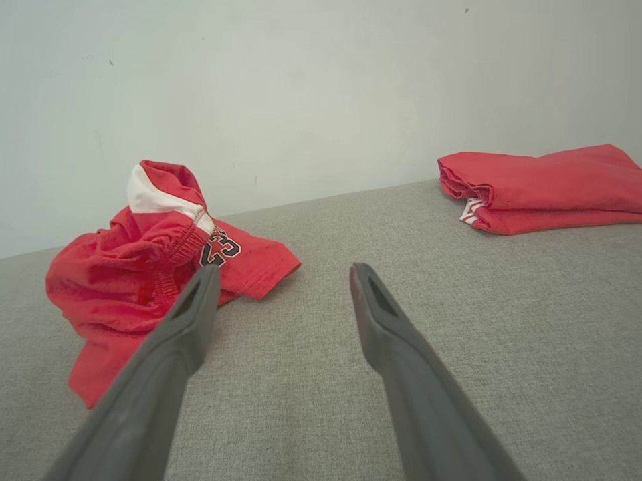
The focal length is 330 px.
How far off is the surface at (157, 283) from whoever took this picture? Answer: 22.2 centimetres
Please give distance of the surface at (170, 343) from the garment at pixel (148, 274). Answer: 16.8 centimetres
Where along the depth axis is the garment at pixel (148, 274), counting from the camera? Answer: 21.9 centimetres
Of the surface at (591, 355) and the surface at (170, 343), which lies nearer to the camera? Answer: the surface at (170, 343)
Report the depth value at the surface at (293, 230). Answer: 37.7 centimetres
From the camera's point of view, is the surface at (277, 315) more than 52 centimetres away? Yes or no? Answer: no
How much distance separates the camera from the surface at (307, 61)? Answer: 54.3 centimetres
